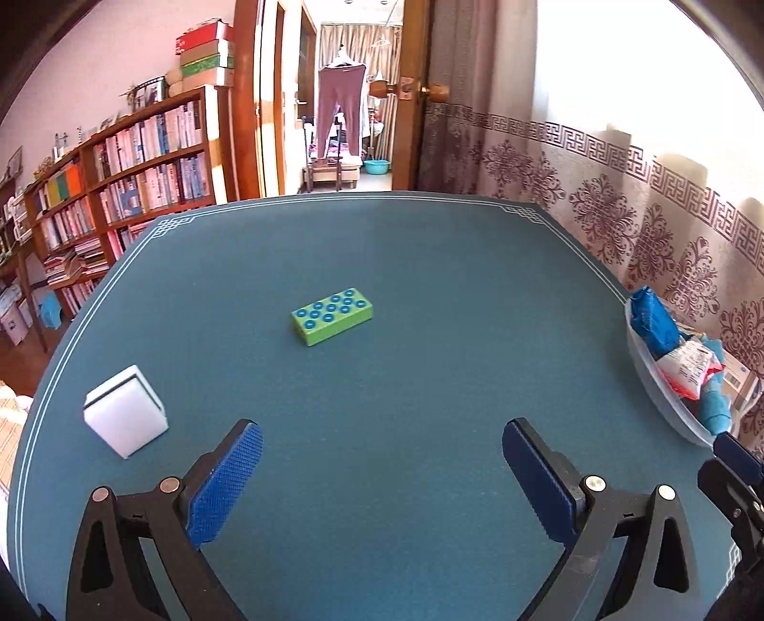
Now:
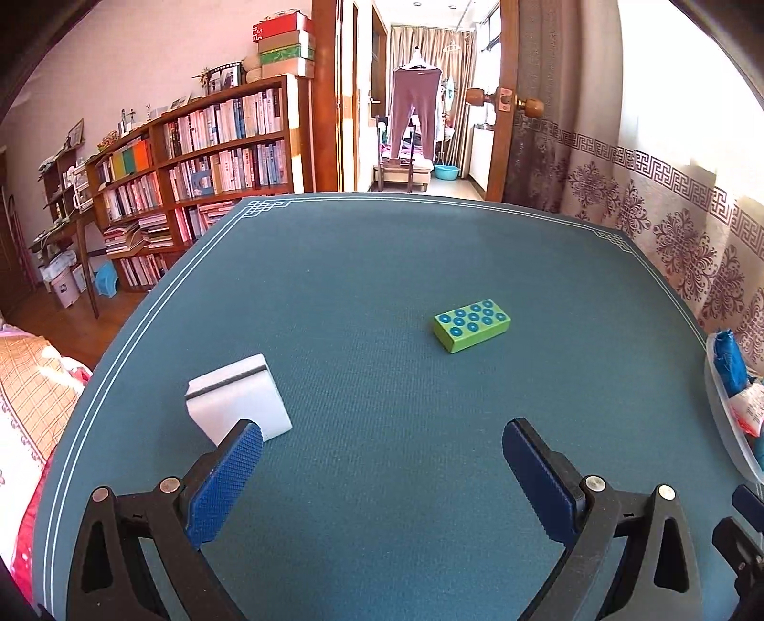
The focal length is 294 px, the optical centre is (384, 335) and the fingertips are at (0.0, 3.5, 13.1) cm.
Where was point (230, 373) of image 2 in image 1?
[111, 384]
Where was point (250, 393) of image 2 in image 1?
[125, 401]
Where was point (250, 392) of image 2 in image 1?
[125, 399]
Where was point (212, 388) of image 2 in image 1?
[99, 398]
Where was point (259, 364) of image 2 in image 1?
[130, 374]
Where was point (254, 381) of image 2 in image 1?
[126, 390]
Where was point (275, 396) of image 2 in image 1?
[146, 401]
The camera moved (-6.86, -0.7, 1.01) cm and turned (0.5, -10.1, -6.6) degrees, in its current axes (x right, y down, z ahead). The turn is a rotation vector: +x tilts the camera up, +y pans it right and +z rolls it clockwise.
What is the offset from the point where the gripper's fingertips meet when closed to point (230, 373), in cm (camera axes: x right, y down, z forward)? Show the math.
In image 1: (111, 384)
Lens distortion: too large to triangulate
Estimated depth ≈ 14.8 cm
Right of the camera ≈ -8.6 cm
Down from the camera ≈ 2.1 cm
From the fingertips = (right, down, depth) - fingertips = (-8.6, 2.1, 14.8) - (0.0, 3.5, 13.1) = (-8.6, -1.4, 1.7) cm
Between the fingers? no
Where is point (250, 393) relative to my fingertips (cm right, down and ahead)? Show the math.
In image 1: (125, 401)
Lens distortion: too large to triangulate
Estimated depth ≈ 14.3 cm
Right of the camera ≈ -7.1 cm
Down from the camera ≈ 3.1 cm
From the fingertips = (right, down, depth) - fingertips = (-7.1, 3.1, 14.3) - (0.0, 3.5, 13.1) = (-7.1, -0.4, 1.2) cm
Between the fingers? no
